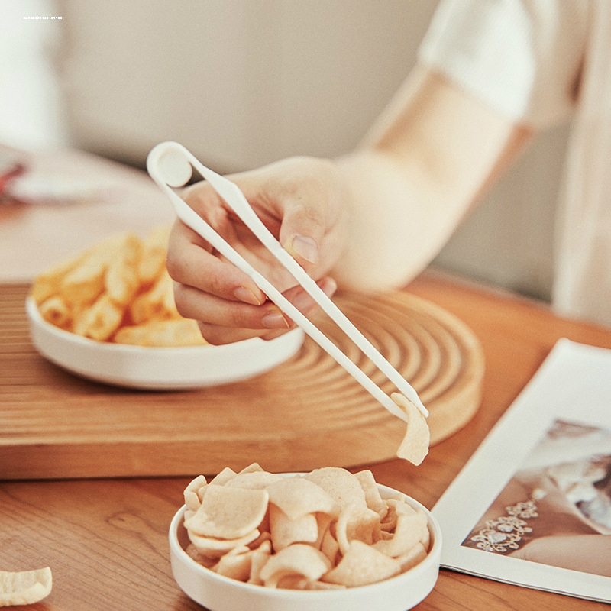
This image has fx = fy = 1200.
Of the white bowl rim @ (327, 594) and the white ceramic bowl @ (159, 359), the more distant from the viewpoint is the white ceramic bowl.
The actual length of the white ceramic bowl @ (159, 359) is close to fourteen centimetres.
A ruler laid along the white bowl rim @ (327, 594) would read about eleven centimetres.
